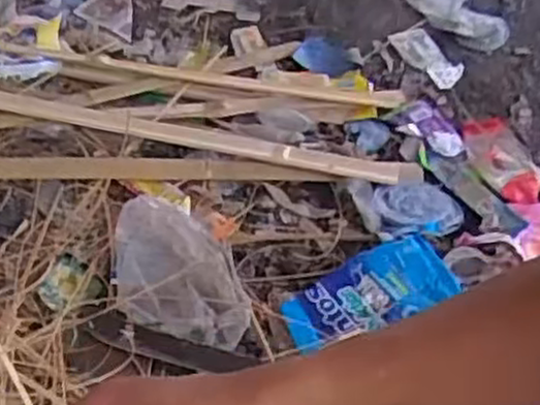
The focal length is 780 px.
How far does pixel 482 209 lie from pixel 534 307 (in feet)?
1.84

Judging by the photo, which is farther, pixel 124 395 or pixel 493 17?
pixel 493 17

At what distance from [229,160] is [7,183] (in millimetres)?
288

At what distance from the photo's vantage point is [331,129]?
1.09 m

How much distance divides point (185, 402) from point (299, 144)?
0.67 meters

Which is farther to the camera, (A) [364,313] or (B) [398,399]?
(A) [364,313]

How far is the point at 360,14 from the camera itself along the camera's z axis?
1.25 meters

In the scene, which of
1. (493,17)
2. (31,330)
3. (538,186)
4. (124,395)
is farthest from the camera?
(493,17)

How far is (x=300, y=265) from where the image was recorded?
3.013ft

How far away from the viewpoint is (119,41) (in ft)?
3.97

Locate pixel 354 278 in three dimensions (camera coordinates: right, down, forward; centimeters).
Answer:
(9.4, 8.7, 89.7)

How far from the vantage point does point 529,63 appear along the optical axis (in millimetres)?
1213

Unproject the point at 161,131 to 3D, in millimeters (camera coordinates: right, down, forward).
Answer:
(-144, -92, 1030)

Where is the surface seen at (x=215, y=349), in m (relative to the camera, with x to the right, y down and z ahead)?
(-0.060, 0.162, 0.845)

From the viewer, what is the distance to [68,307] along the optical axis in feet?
2.83

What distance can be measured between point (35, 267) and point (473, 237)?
51.4cm

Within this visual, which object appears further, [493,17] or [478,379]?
[493,17]

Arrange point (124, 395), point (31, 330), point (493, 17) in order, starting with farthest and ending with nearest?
point (493, 17) → point (31, 330) → point (124, 395)

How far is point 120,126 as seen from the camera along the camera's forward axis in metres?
1.04

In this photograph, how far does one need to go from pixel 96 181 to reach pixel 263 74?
30.3cm

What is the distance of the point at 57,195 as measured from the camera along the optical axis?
3.216 ft

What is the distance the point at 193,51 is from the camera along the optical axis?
1.20 meters

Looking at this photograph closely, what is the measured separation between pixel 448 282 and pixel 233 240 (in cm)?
25.1
